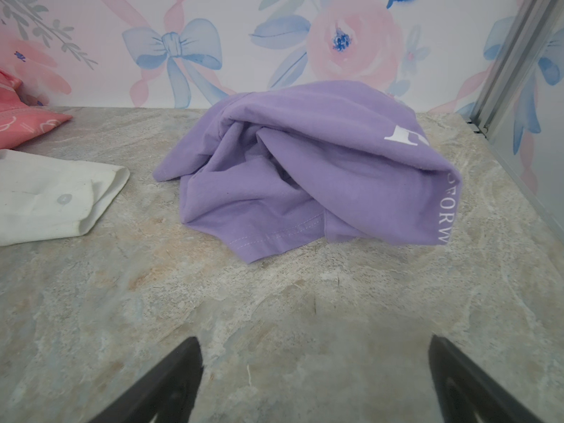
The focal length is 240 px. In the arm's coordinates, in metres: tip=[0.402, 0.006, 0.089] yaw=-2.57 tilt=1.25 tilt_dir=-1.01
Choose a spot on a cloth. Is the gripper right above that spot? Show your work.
Cloth: pixel (314, 166)
Going straight down, the gripper lands at: (311, 393)
Error right in the picture ≈ 0.001 m
Error up in the picture ≈ 0.135 m
Picture right, in the arm's axes = (cos(yaw), sin(yaw)) = (cos(-2.57), sin(-2.57)) = (-0.841, -0.541)
Picture up, in the arm's axes = (-sin(yaw), cos(yaw)) = (0.541, -0.841)
Move = error right × picture right + error up × picture up = 0.001 × (-0.841, -0.541) + 0.135 × (0.541, -0.841) = (0.072, -0.114) m
Target = tip + move = (0.402, 0.006) + (0.072, -0.114) = (0.474, -0.108) m
Length of the move = √(0.072² + (-0.114)²) = 0.135 m
Lined up (within 0.02 m)? 0.135 ≥ 0.02, so no
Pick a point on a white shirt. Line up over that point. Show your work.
White shirt: pixel (48, 196)
Going straight down, the gripper lands at: (311, 393)
Error right in the picture ≈ -0.271 m
Error up in the picture ≈ 0.157 m
Picture right, in the arm's axes = (cos(yaw), sin(yaw)) = (cos(-2.57), sin(-2.57)) = (-0.841, -0.541)
Picture up, in the arm's axes = (-sin(yaw), cos(yaw)) = (0.541, -0.841)
Move = error right × picture right + error up × picture up = -0.271 × (-0.841, -0.541) + 0.157 × (0.541, -0.841) = (0.313, 0.015) m
Target = tip + move = (0.402, 0.006) + (0.313, 0.015) = (0.715, 0.021) m
Length of the move = √(0.313² + 0.015²) = 0.313 m
Lined up before the move (within 0.02 m)? 0.313 ≥ 0.02, so no
